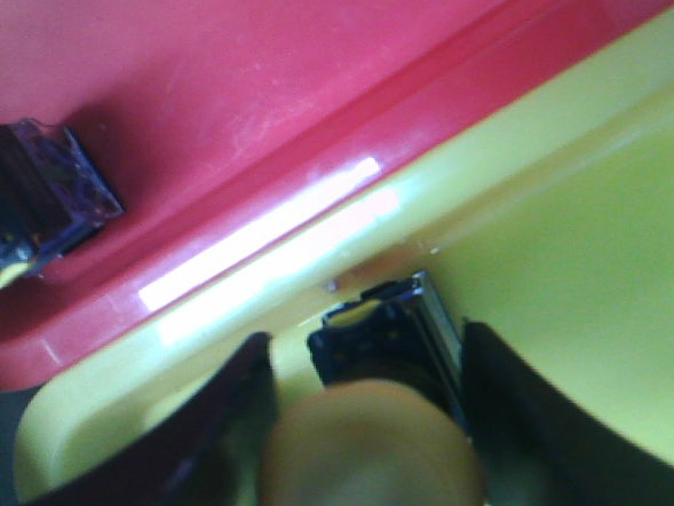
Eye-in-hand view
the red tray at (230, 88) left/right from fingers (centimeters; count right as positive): -3.9
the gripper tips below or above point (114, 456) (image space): above
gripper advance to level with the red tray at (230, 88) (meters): 0.063
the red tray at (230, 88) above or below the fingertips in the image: above
